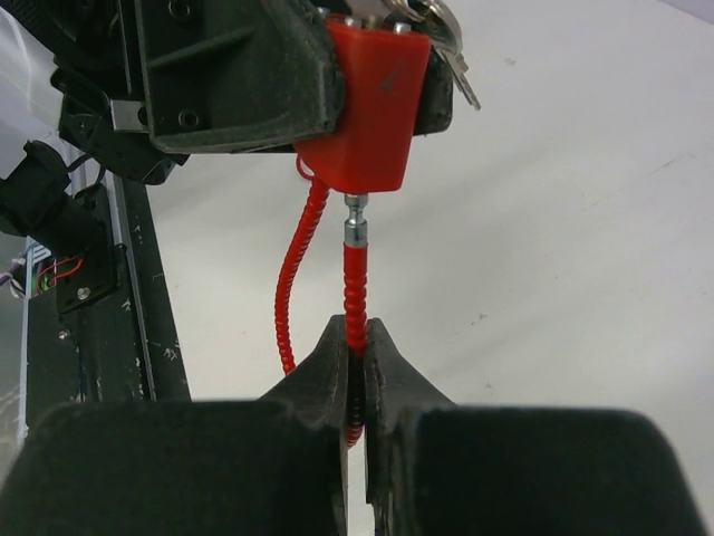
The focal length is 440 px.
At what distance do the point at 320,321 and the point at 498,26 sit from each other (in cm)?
48.6

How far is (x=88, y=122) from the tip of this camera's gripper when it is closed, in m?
0.206

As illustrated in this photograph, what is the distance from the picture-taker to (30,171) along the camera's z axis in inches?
16.93

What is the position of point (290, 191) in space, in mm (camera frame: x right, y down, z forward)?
(-83, -96, 514)

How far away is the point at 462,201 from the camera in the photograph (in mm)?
450

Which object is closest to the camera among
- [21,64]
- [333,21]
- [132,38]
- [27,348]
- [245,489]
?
[245,489]

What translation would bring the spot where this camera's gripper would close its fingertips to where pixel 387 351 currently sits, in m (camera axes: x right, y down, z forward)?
(0.007, 0.001, -0.041)

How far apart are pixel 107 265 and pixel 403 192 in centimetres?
34.8

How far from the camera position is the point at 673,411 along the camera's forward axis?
309 mm

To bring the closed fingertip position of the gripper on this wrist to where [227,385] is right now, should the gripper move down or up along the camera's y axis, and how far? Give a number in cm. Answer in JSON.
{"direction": "down", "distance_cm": 8.5}

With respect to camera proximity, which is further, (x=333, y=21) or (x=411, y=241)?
(x=411, y=241)

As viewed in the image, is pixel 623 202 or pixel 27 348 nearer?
pixel 623 202

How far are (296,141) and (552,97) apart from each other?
0.504 meters

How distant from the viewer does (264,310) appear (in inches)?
17.04

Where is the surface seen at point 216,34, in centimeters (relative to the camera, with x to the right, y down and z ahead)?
(-3.6, -6.0, 10.9)

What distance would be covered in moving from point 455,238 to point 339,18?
36.0cm

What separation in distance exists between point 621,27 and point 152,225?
63.8cm

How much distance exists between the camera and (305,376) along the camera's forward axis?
91 mm

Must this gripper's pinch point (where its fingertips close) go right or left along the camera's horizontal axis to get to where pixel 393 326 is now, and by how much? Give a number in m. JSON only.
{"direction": "right", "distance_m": 0.030}

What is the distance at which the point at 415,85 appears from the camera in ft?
0.264

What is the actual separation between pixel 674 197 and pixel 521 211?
0.445 feet

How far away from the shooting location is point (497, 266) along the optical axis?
1.321 feet

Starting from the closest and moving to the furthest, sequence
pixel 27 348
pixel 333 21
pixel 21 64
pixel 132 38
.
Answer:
pixel 333 21
pixel 132 38
pixel 21 64
pixel 27 348

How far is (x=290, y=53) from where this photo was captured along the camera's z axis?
0.080m

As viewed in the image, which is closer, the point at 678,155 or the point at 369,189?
the point at 369,189

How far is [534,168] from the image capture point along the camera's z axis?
45.3cm

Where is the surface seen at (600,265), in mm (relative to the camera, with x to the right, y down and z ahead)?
(210, -7, 381)
